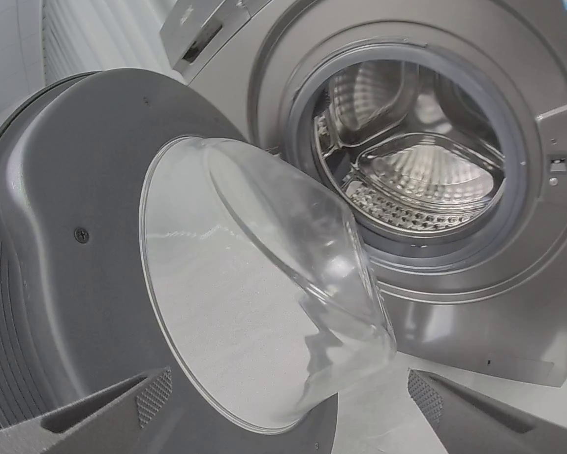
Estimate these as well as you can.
Question: Please tell me the depth of the drum at (401, 151) as seen from the camera. Give it in centimetres. Format: JSON
Answer: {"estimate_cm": 56.4}

Question: Less than 80 cm between the lens and the spot at pixel (389, 172)? Format: JSON
Answer: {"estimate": true}

Question: Does the camera see the spot at pixel (292, 113) from a shorter distance than the spot at pixel (266, 35)? Format: JSON
Answer: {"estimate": false}

Question: Estimate the distance between the camera and the spot at pixel (463, 363). Give it in centimetres. Format: JSON
Answer: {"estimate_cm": 41.5}

